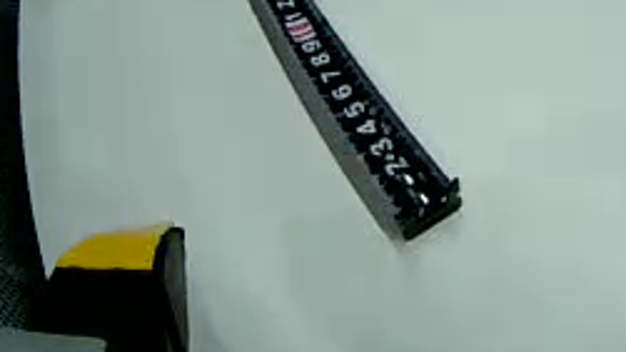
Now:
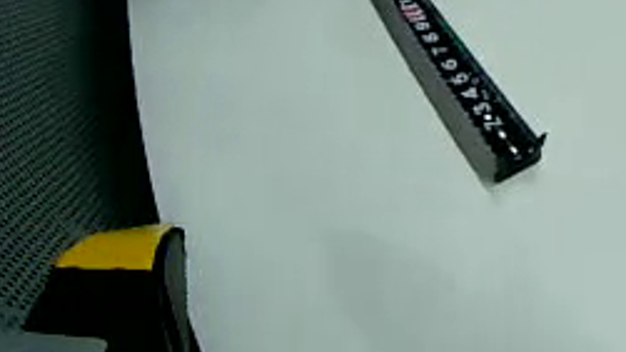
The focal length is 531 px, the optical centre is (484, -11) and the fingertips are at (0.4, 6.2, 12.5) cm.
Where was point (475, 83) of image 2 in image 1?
[372, 114]
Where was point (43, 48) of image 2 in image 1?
out of view
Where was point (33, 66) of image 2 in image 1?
out of view
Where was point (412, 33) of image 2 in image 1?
[298, 56]
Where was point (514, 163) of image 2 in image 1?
[423, 218]
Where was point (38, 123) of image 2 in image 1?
out of view
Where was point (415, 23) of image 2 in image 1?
[302, 43]
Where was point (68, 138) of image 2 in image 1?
out of view
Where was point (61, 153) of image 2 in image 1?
out of view
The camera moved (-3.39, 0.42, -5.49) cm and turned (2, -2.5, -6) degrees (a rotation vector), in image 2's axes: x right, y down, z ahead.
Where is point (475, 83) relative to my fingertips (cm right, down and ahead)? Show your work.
Same point in image 1: (372, 114)
Lens distortion: small
Without the rotation = (372, 114) rotated by (-2, 2.5, 6) degrees = (382, 121)
Parallax in x = 382 − 475 = -93 px
Pixels from centre = 382 − 484 = -102 px
Depth = (focal length × move right − pixels from centre × move ahead) / parallax = (531 × (-3.39) − (-102) × (-5.49)) / (-93) = (-1800.09 − 559.98) / (-93) = -2360.07 / (-93) = 25.4 cm
Right of the camera = (x − centre x) × depth / focal length = (475 − 484) × 25.4 / 531 = -0.4 cm
Down from the camera = (y − centre y) × depth / focal length = (83 − (-11)) × 25.4 / 531 = 4.5 cm
From the fingertips = (right, down, depth) − fingertips = (-0.4, 4.5, 25.4) − (0.4, 6.2, 12.5) = (-0.8, -1.7, 12.9) cm
If I closed now, would that point be between the fingertips? no
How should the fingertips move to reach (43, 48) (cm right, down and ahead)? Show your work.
Same point in image 1: out of view, so can't triangulate
Depth by eye ≈ 21.9 cm
Right of the camera ≈ -24.6 cm
Down from the camera ≈ 3.3 cm
From the fingertips = (right, down, depth) − fingertips = (-24.6, 3.3, 21.9) − (0.4, 6.2, 12.5) = (-25.0, -2.9, 9.4) cm
If I closed now, would that point be between the fingertips? no
